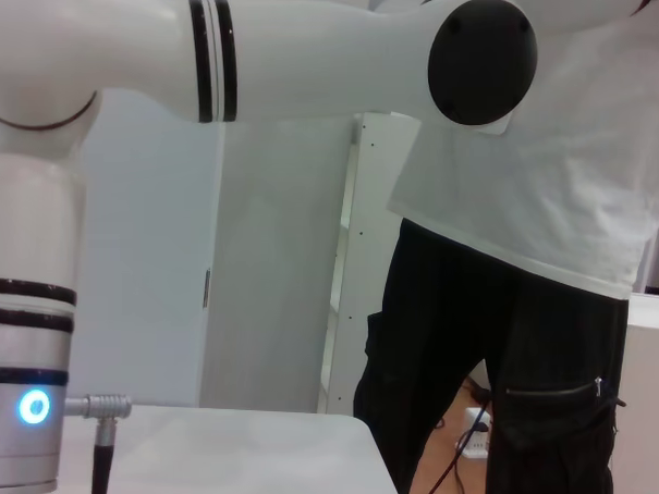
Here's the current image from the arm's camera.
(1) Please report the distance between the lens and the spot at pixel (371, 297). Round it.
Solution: 6ft.
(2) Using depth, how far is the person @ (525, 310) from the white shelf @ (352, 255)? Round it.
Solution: 3ft.
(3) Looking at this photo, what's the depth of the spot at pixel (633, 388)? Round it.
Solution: 5ft.
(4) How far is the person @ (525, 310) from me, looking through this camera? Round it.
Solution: 3ft.
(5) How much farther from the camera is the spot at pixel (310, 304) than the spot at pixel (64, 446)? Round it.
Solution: 4ft.
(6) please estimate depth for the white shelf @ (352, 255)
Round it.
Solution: 6ft.
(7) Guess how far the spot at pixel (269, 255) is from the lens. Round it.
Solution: 6ft.
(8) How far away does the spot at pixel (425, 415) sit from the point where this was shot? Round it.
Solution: 4ft.
